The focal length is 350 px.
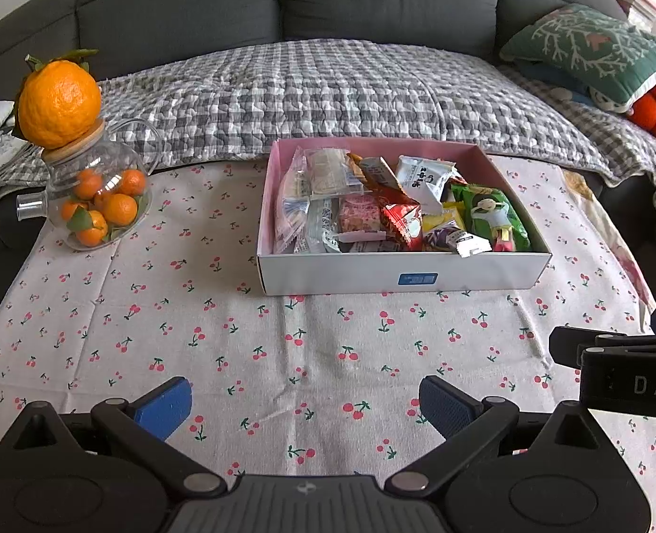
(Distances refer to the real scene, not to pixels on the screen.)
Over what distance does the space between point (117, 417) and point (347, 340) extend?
19.4 cm

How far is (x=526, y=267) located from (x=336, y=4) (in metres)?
0.755

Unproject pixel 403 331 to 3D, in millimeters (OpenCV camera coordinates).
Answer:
(58, 49, 261)

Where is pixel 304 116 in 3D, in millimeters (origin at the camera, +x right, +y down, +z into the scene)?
(-27, -189, 415)

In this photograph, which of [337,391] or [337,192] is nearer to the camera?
[337,391]

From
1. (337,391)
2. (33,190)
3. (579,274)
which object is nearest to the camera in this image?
(337,391)

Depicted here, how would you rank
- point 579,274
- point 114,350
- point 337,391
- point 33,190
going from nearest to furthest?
point 337,391, point 114,350, point 579,274, point 33,190

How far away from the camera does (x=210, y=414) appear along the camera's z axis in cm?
21.9

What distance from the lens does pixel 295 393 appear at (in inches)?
9.07

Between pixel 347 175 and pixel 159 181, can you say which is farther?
pixel 159 181

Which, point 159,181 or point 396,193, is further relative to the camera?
point 159,181

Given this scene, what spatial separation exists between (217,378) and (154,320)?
8.6cm

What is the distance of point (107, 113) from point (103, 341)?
430 millimetres

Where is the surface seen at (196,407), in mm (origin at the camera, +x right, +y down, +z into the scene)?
(-93, 99, 222)

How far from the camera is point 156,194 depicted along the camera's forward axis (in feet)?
1.318

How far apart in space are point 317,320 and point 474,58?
82.1 centimetres

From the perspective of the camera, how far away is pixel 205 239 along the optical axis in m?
0.342

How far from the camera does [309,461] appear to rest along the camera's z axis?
19.7 cm

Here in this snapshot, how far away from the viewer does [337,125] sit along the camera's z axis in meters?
0.414

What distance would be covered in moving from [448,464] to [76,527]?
0.073 m

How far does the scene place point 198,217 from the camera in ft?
1.197

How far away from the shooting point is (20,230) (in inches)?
16.21

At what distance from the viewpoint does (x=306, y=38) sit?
2.395 ft
